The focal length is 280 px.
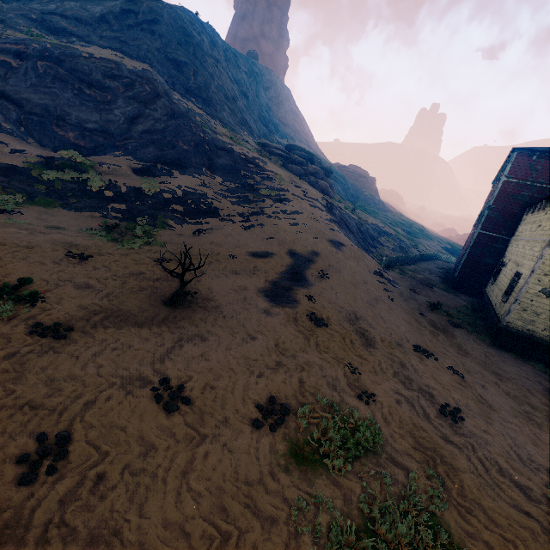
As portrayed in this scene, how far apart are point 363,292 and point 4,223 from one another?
15253mm

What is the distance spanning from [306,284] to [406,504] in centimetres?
856

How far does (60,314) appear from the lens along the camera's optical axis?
21.4 feet

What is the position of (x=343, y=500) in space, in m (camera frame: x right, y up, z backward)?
(1.03, -3.40, -4.15)

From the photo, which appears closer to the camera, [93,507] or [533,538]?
[93,507]

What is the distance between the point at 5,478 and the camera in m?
3.34

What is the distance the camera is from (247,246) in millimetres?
14609

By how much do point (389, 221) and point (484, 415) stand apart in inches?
1988

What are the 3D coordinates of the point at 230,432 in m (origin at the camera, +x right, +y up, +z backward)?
(-0.76, -2.72, -4.74)

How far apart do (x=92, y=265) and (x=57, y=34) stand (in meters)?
32.9

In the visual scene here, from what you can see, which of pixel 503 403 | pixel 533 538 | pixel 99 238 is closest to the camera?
pixel 533 538

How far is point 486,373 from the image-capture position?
969cm

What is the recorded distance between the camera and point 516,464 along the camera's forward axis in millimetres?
5840

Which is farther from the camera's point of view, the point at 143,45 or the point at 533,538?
the point at 143,45

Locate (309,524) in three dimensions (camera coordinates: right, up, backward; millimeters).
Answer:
(469, -3367, -3709)

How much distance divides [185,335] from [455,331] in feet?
40.8

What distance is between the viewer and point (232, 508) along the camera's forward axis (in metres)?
3.67

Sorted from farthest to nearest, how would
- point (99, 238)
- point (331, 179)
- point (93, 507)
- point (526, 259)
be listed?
1. point (331, 179)
2. point (526, 259)
3. point (99, 238)
4. point (93, 507)

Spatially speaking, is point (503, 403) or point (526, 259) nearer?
point (503, 403)

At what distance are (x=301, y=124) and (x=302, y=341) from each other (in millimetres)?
82672

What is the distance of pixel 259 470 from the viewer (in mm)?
4242

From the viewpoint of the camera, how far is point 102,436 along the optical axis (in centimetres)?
412

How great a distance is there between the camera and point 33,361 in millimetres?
5051
